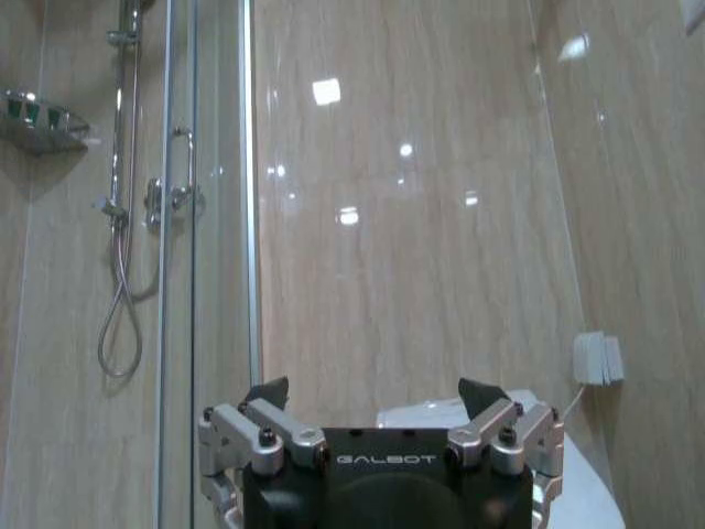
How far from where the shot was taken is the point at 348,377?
48.49 inches

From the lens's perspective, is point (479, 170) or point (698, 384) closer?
point (698, 384)

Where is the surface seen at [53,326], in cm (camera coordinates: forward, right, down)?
(131.4, -109.6, 16.4)

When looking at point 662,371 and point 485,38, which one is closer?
point 662,371

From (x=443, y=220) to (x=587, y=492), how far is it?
2.736 feet

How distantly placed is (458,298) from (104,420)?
128.1cm

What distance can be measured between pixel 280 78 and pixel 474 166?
2.643 ft

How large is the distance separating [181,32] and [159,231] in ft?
1.85

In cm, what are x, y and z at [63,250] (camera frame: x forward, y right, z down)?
(136.5, -110.1, -4.7)

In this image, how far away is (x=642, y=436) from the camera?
3.160 ft

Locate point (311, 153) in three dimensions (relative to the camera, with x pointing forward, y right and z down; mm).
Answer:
(1383, -159, -330)

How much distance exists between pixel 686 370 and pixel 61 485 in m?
1.84

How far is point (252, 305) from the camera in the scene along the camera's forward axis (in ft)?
4.13

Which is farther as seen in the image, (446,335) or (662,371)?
(446,335)

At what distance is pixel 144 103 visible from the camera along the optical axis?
1460 millimetres

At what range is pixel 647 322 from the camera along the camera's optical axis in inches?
36.17

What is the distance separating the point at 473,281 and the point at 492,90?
570 millimetres

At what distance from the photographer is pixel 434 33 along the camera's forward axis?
143.6cm

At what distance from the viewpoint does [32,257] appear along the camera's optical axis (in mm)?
1364

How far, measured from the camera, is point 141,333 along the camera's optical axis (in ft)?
4.25

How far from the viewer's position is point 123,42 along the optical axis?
1.45 m
